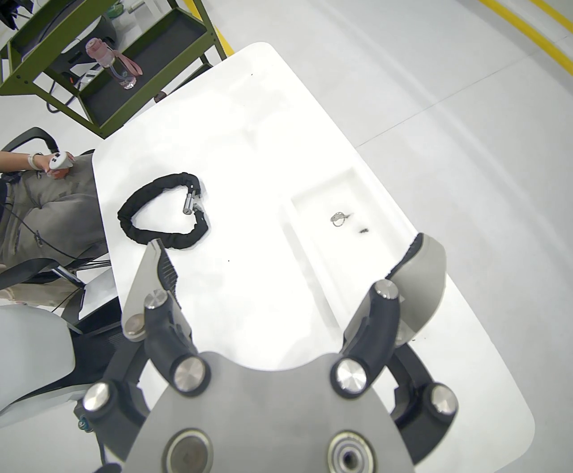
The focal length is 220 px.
**Question:** Compute the depth of the key at x=339, y=218 in camera coordinates.
(1) 38.4 cm
(2) 24.5 cm
**Answer:** (1)

**Question:** Say the depth of the spot at pixel x=327, y=110.
(1) 50.4 cm
(2) 109.4 cm
**Answer:** (2)

**Question:** What is the distance between the camera and the spot at pixel x=191, y=324?
(1) 41.4 cm
(2) 87.2 cm
(3) 9.3 cm
(4) 19.6 cm
**Answer:** (1)

**Question:** how far is it the spot at pixel x=267, y=415 to the key at x=339, y=218
(1) 159.4 cm
(2) 75.4 cm
(3) 35.7 cm
(4) 16.9 cm
**Answer:** (3)

**Question:** Could you check if the spot at pixel x=267, y=415 is closer to the camera than 2 cm?
(1) No
(2) Yes
**Answer:** (1)

**Question:** How far away from the viewer does the spot at pixel x=346, y=324 sit?
(1) 50.2 cm
(2) 22.2 cm
(3) 75.5 cm
(4) 33.3 cm
**Answer:** (4)

